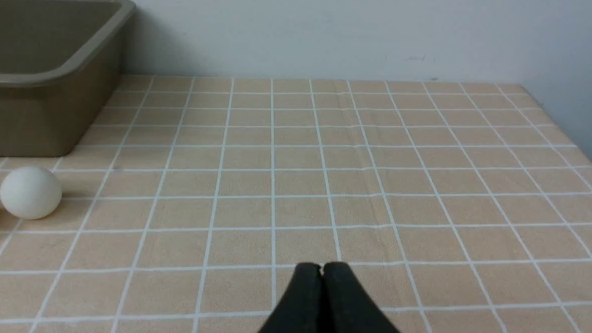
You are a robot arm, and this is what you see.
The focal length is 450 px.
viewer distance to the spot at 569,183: 16.3 in
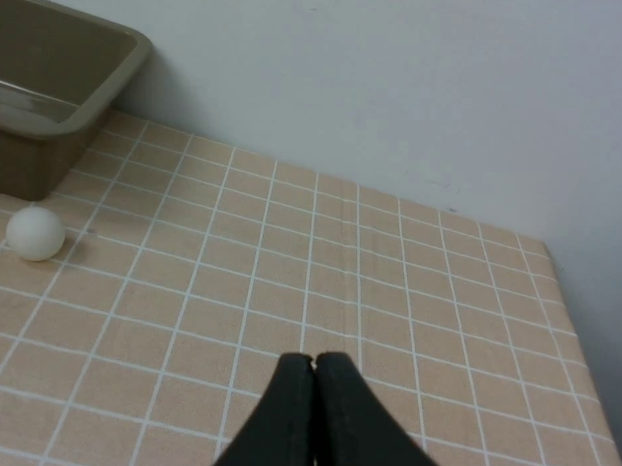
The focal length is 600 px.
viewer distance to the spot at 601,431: 19.5 in
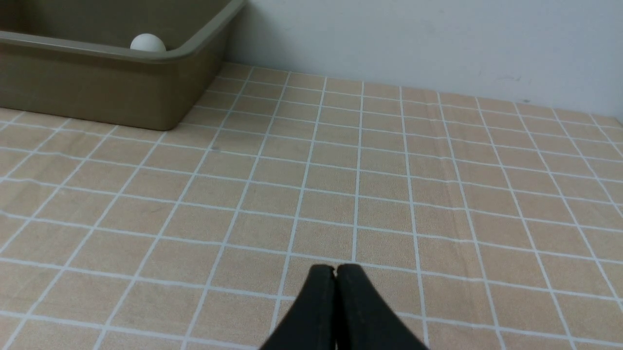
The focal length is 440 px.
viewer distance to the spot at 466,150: 18.2 in
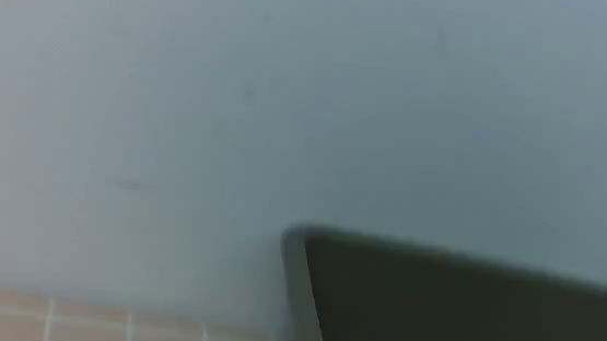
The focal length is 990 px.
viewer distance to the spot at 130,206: 24.4 in
